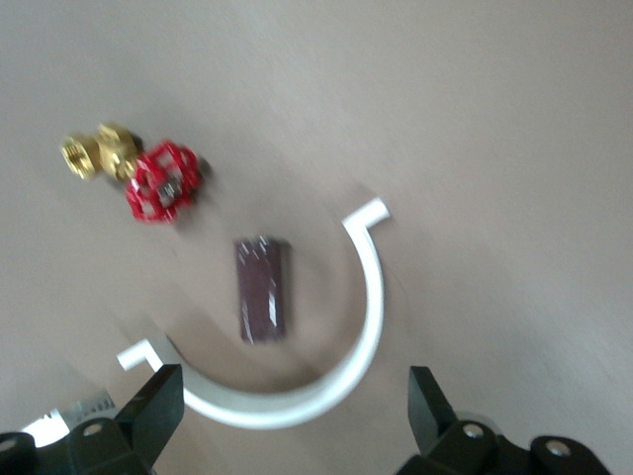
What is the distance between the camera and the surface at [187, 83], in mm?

About 245 millimeters.

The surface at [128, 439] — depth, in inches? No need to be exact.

About 4 inches.

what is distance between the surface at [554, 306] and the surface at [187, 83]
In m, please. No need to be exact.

About 0.27 meters.

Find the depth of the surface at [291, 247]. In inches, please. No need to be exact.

About 10 inches.

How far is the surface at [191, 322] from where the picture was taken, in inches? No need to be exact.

About 10 inches.

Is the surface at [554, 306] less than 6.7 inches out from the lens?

No.

